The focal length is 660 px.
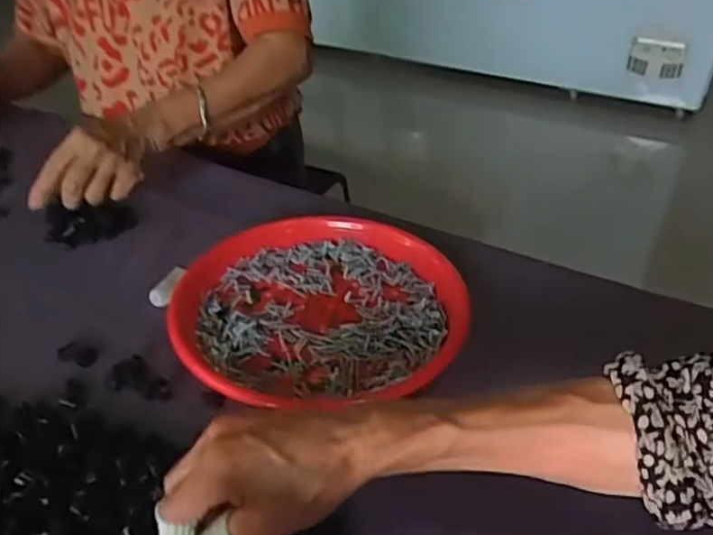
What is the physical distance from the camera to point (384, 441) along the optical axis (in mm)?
329

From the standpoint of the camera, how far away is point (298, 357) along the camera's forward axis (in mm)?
513

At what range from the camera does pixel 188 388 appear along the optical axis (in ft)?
1.58

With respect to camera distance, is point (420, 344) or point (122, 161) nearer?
point (420, 344)

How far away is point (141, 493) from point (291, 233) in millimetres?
287

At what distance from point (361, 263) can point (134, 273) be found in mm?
211

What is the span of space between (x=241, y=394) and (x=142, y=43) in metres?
0.51

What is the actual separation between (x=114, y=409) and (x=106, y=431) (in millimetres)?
26

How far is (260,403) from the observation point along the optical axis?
453 millimetres

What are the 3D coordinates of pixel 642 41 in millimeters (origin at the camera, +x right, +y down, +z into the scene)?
(804, -634, 1844)

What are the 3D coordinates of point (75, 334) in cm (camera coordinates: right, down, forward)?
(-23.0, 5.4, 53.7)

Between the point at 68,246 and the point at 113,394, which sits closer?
the point at 113,394

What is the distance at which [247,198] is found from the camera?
0.72 meters

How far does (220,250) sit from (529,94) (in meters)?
1.93

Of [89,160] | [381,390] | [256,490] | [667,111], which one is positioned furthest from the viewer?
[667,111]

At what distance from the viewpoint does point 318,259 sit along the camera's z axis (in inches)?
24.47

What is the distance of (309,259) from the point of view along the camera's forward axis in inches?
24.46

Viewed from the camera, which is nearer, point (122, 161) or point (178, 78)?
point (122, 161)

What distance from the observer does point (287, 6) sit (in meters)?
0.73

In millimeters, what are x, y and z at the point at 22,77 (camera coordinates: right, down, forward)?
(-439, -250, 867)

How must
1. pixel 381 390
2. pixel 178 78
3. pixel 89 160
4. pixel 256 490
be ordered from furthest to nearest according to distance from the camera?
1. pixel 178 78
2. pixel 89 160
3. pixel 381 390
4. pixel 256 490

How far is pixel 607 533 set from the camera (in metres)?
0.39

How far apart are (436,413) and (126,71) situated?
65.7 cm
